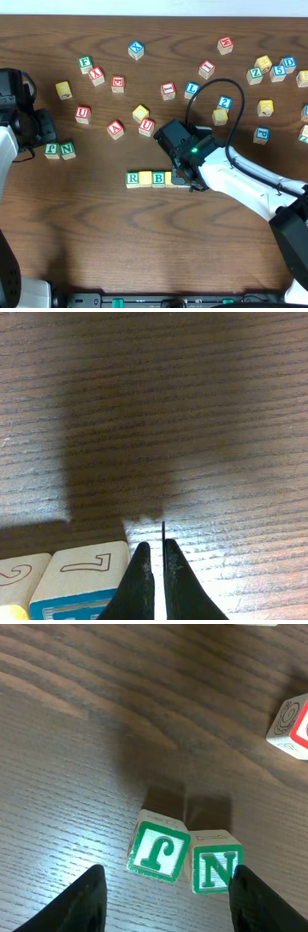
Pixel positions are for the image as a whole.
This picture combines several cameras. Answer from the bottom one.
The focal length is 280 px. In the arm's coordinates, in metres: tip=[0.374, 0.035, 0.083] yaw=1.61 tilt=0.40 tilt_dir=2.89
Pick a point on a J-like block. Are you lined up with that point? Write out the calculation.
J-like block: at (158, 851)
Going straight down, the gripper lands at: (150, 834)
Offset right in the picture ≈ 0.005 m
Offset up in the picture ≈ -0.009 m
Picture right, in the arm's axes = (cos(yaw), sin(yaw)) = (cos(1.61), sin(1.61)) = (-0.039, 0.999)
Picture up, in the arm's axes = (-sin(yaw), cos(yaw)) = (-0.999, -0.039)
Move = offset right · picture right + offset up · picture up = 0.005 · (-0.039, 0.999) + (-0.009) · (-0.999, -0.039) = (0.009, 0.005) m
New position = tip + move = (0.374, 0.035) + (0.009, 0.005) = (0.383, 0.040) m
Distance to move = √(0.009² + 0.005²) = 0.010 m
Lined up (within 0.02 m)? 0.010 < 0.02, so yes
